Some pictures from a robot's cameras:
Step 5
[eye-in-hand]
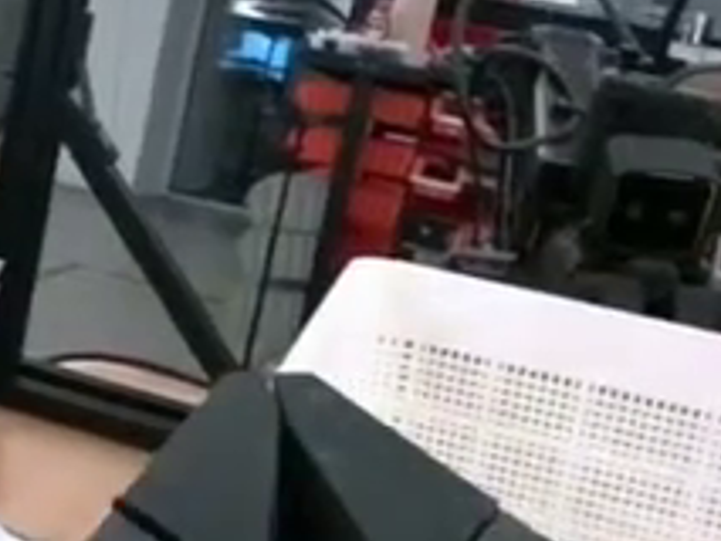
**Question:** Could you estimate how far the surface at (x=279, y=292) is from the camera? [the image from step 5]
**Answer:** about 257.5 cm

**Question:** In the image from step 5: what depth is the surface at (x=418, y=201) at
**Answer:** about 234.9 cm

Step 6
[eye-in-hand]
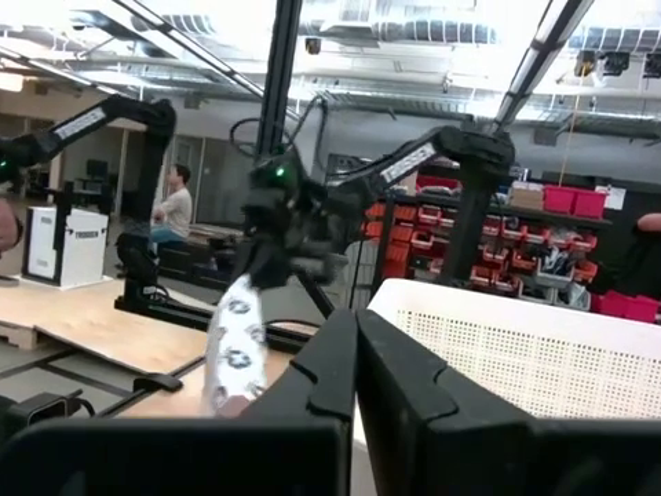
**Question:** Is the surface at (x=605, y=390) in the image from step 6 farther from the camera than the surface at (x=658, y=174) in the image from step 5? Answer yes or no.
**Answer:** no

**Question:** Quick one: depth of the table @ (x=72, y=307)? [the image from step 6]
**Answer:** about 266.3 cm

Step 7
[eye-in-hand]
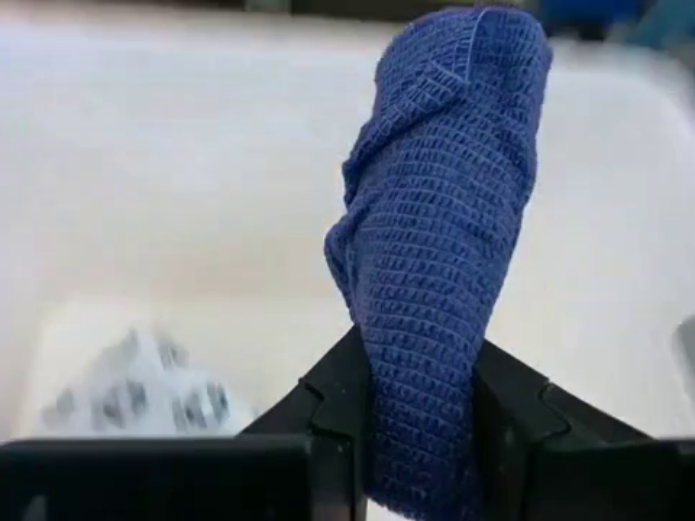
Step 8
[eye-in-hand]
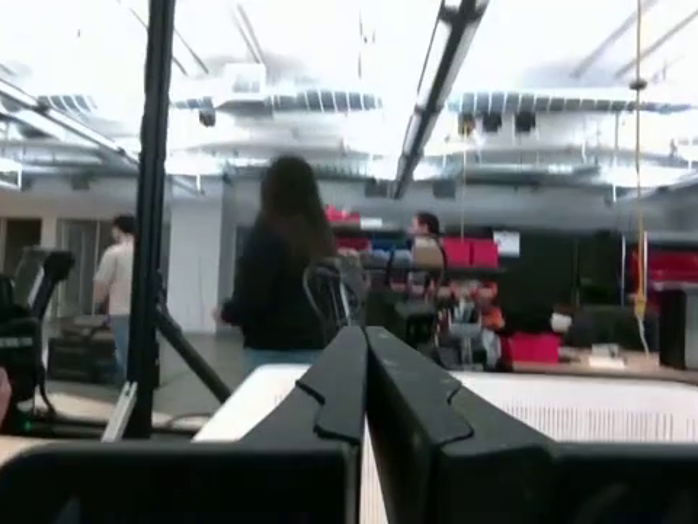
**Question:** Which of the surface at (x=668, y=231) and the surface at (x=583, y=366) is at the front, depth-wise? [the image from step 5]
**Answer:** the surface at (x=583, y=366)

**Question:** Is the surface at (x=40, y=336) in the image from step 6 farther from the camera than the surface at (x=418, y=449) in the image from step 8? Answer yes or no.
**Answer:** yes

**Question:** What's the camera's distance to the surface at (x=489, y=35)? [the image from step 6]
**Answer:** about 336.0 cm

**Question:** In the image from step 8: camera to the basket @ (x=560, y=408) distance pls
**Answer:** about 39.6 cm

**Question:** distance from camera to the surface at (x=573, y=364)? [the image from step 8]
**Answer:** about 216.0 cm

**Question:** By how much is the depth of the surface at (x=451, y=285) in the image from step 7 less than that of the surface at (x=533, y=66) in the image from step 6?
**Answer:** 295.2 cm

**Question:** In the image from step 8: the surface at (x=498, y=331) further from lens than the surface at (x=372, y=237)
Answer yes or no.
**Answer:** no

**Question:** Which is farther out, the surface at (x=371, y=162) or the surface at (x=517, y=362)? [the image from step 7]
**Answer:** the surface at (x=371, y=162)

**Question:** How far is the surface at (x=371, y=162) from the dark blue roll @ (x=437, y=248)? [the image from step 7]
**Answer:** about 2.8 cm

